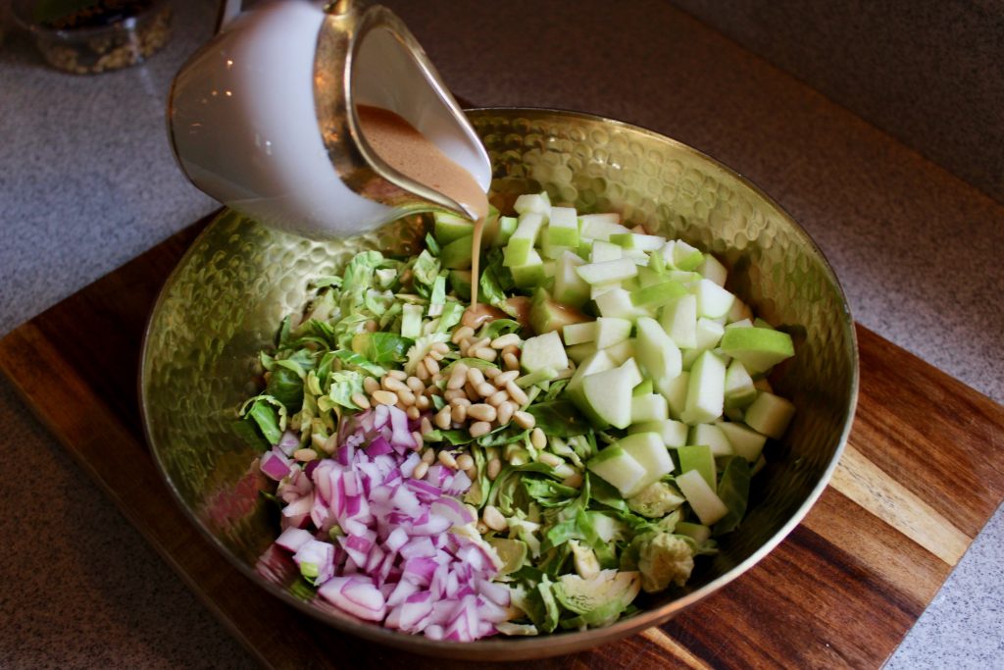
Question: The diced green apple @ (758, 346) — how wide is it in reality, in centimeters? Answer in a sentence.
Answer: Measured across, the diced green apple @ (758, 346) comes to 1.8 centimeters.

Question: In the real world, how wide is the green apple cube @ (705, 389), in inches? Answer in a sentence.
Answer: The green apple cube @ (705, 389) measures 0.6 inches across.

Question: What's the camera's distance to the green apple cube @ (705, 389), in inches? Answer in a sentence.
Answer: The z-distance from the camera to the green apple cube @ (705, 389) is 22.6 inches.

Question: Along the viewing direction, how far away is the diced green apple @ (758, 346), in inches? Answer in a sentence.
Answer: The camera is separated from the diced green apple @ (758, 346) by 22.8 inches.

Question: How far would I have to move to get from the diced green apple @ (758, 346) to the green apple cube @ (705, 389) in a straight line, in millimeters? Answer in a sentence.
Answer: distance from the diced green apple @ (758, 346) to the green apple cube @ (705, 389) is roughly 28 millimeters

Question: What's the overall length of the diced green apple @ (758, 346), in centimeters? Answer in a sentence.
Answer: At its longest, the diced green apple @ (758, 346) measures roughly 2.9 centimeters.

